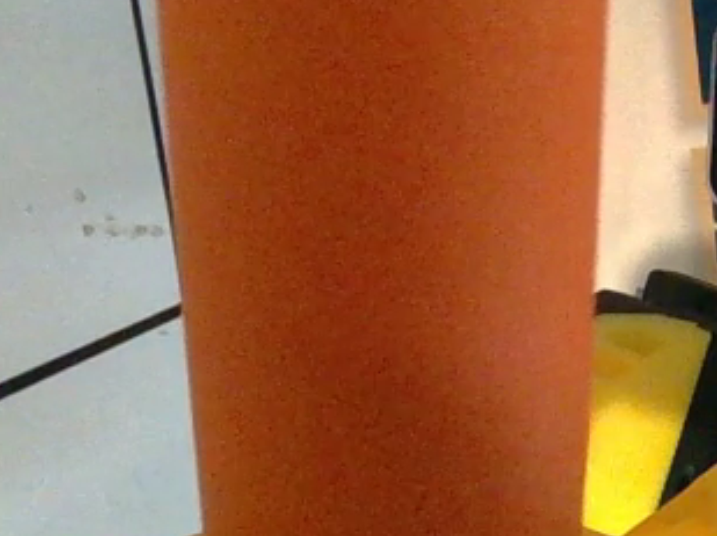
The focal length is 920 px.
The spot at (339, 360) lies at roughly 2 in from the camera.
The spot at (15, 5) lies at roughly 9 in from the camera.
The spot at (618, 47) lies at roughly 26 in from the camera.
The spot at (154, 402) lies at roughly 11 in from the camera.
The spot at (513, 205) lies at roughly 2 in from the camera.
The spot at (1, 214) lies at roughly 9 in from the camera.
